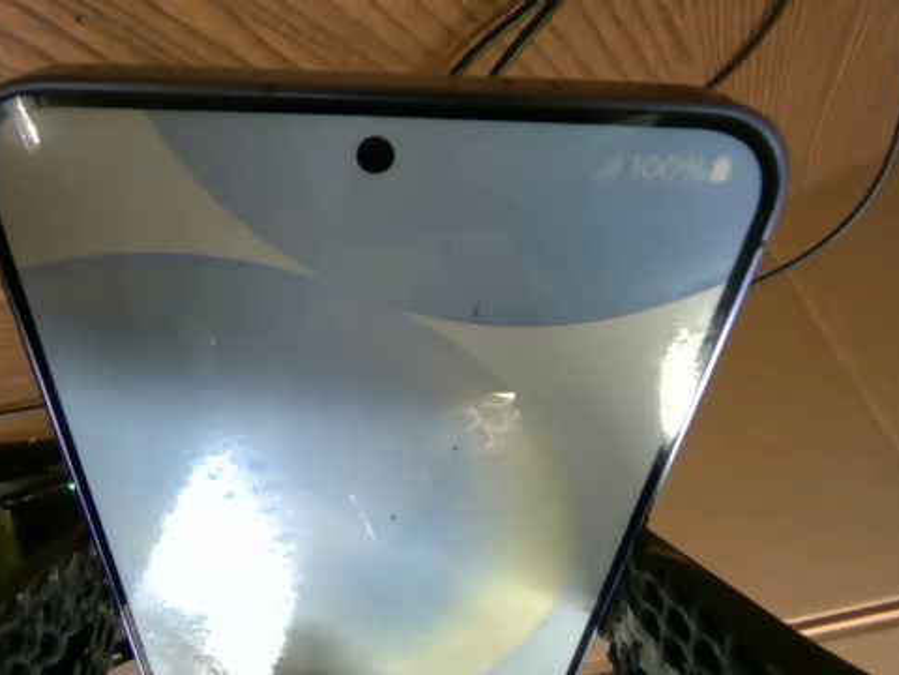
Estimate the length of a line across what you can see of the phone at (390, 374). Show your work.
Actual size ≈ 7.8 cm
Edge pixels: (36, 374), (710, 374)
Apparent size = 710 − 36 = 674 px
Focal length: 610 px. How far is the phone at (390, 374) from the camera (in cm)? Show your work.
Depth = focal length × actual size ÷ apparent size = 610 × 7.8 ÷ 674 = 7.1 cm
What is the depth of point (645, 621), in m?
0.082
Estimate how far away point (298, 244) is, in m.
0.062
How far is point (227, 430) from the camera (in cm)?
7.5
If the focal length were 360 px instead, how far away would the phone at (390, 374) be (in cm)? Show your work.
Depth = focal length × actual size ÷ apparent size = 360 × 7.8 ÷ 674 = 4.2 cm
